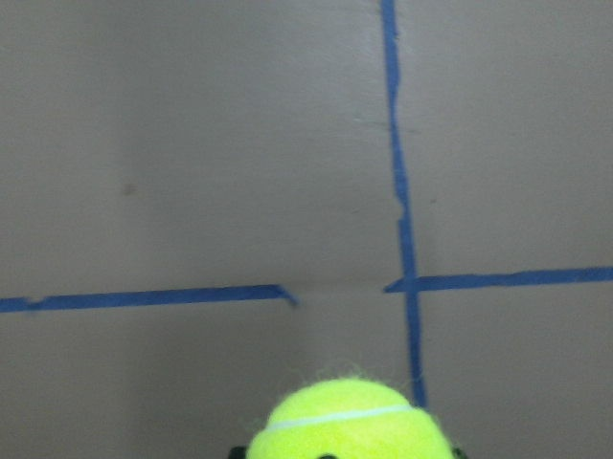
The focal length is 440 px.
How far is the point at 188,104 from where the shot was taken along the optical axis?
11.02 inches

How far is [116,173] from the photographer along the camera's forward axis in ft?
0.910

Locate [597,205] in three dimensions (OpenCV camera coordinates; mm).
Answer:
(183, -14, 278)

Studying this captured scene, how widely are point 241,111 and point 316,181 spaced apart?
2.56 inches

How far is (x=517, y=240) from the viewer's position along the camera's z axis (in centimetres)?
27.6

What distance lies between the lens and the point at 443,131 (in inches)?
11.01

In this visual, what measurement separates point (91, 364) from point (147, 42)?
8.10 inches

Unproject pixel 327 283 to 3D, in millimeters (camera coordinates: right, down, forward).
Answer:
(13, 35, 274)

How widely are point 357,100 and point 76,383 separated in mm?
248

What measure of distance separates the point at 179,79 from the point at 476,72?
189mm

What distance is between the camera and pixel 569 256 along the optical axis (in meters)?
0.276

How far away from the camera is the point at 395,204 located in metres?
0.277

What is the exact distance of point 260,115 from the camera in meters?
0.280

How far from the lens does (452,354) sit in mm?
272

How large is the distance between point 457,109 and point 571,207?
94 mm

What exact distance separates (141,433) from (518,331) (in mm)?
240

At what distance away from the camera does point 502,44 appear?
11.17 inches

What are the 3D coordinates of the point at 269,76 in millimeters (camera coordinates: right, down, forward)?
(-24, -97, 281)
